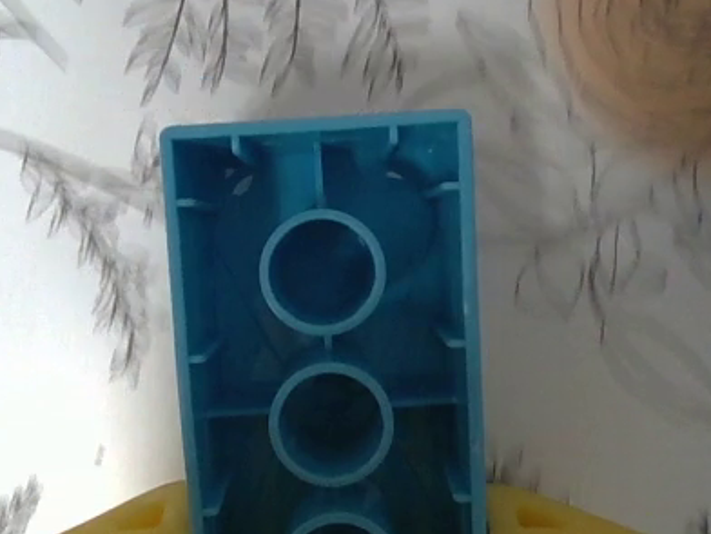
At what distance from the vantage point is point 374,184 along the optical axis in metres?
0.091

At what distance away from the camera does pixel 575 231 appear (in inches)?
3.78

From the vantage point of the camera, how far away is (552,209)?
0.096 meters

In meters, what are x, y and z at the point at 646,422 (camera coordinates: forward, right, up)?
(0.097, 0.039, -0.021)

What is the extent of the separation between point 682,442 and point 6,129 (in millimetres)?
103

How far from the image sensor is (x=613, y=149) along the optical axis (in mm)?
95

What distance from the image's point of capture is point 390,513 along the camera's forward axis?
0.090 meters

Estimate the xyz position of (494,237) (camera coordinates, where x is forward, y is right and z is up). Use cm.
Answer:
(9.6, 1.9, 0.4)

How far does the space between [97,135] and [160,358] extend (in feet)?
0.106

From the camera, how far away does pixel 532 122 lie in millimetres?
95

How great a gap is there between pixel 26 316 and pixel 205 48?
0.045 m

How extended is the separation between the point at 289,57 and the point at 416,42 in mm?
17

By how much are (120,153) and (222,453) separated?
0.141 ft

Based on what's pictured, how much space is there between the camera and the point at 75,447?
100mm

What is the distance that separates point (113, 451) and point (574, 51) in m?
0.084

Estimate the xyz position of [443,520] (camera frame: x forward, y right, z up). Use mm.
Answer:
(89, 11, -32)

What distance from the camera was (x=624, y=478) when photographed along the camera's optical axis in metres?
0.098

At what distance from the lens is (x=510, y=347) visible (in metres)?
0.097
